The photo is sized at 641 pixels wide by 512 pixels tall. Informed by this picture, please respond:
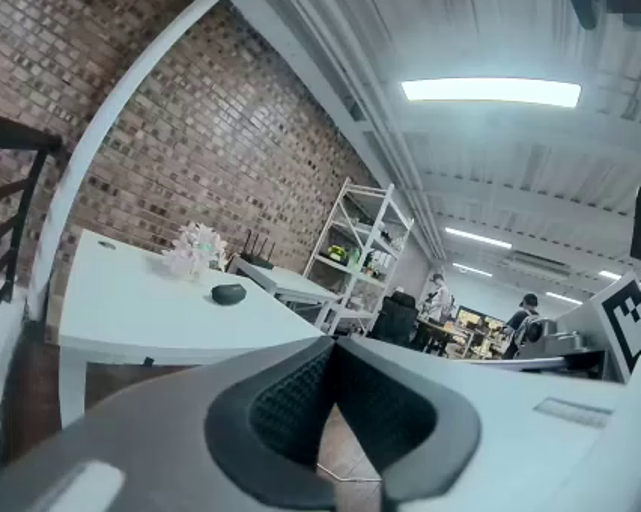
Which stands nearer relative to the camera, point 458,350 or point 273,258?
point 273,258

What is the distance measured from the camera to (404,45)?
140.8 centimetres

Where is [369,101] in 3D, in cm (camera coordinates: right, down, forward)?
(45.9, -146.4, 182.8)

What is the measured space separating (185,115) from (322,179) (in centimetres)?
143.5

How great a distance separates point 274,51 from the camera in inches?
53.65

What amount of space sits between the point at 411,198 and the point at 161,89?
358.8 cm

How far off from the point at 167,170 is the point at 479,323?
654.2cm

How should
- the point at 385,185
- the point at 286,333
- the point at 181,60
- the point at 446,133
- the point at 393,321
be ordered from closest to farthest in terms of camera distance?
the point at 286,333 → the point at 181,60 → the point at 446,133 → the point at 393,321 → the point at 385,185

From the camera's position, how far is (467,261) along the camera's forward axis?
5250 millimetres

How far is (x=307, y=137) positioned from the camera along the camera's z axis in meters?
1.945

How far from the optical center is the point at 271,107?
1568 millimetres

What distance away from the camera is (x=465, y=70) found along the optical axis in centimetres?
135.2

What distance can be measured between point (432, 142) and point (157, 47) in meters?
2.996

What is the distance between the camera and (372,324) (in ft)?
9.862

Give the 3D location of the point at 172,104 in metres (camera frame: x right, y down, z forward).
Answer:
(-0.929, -0.890, 1.072)

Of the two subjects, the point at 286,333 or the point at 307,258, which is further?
the point at 307,258

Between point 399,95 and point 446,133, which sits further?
point 399,95

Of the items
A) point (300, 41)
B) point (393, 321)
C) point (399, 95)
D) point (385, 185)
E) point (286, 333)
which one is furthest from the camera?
point (385, 185)

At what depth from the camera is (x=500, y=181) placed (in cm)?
258.9

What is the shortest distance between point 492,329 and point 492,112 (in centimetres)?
527.7

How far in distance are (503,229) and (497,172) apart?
209.7 centimetres

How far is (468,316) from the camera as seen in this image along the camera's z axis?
510.8 centimetres

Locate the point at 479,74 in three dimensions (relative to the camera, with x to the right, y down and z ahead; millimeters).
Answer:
(1380, -1538, 1322)
